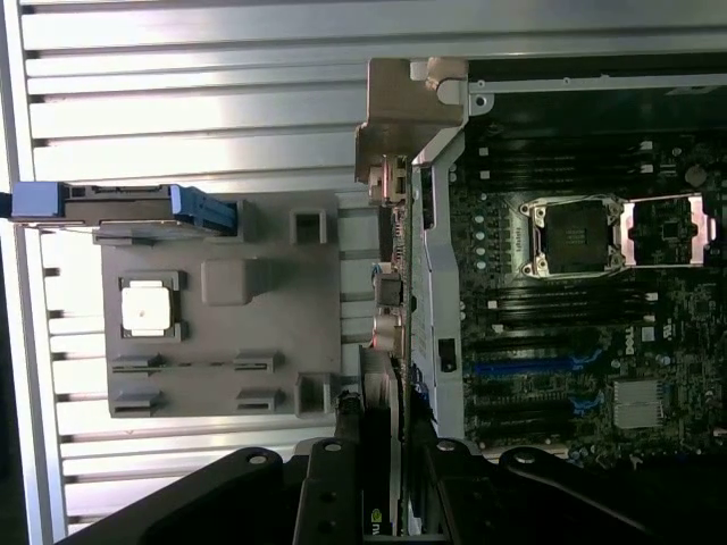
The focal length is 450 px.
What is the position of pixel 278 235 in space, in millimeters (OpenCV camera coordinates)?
(-77, -39, 413)

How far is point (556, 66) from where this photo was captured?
253mm

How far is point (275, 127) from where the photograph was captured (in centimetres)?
41.5

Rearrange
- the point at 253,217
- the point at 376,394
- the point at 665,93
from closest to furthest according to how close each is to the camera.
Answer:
the point at 376,394 → the point at 665,93 → the point at 253,217

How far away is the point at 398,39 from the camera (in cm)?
41.5

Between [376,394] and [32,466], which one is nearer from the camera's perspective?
[376,394]

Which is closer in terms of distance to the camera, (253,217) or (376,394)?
(376,394)

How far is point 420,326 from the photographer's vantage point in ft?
0.992

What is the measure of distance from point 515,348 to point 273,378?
0.740 feet

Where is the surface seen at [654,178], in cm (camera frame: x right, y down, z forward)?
(27.0, -9.1, 40.9)

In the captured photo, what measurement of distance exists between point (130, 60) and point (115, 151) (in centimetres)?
8.5

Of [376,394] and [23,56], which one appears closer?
[376,394]

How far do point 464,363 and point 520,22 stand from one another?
1.070 feet

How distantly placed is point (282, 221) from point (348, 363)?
5.81 inches

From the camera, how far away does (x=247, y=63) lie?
0.412 metres

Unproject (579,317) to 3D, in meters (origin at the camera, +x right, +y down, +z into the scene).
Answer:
(0.200, 0.037, 0.410)

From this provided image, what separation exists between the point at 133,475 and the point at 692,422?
0.537m

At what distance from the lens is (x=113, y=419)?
42.3cm

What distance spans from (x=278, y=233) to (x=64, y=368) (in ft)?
0.795

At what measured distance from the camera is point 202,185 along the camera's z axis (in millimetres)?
416

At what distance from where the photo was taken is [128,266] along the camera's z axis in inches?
16.02

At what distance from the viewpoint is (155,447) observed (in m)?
0.425

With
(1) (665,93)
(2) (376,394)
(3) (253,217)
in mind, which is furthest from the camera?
(3) (253,217)
